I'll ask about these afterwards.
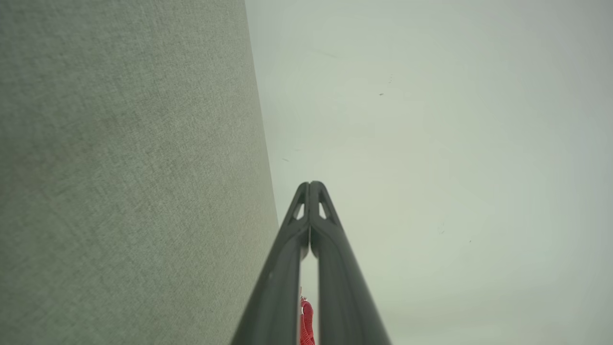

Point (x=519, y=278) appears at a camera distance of 0.58 m.
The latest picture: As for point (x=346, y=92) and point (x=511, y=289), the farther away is point (x=511, y=289).
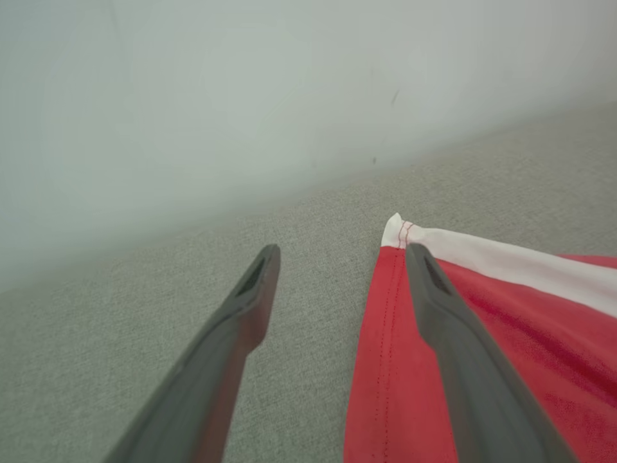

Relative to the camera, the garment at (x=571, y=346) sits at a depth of 0.14 m.
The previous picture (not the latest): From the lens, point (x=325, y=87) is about 0.45 m away.
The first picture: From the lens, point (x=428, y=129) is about 0.44 m away.
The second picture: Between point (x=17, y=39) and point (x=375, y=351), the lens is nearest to point (x=375, y=351).
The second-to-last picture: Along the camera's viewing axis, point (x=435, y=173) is 0.47 m out.
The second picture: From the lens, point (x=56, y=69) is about 0.29 m away.
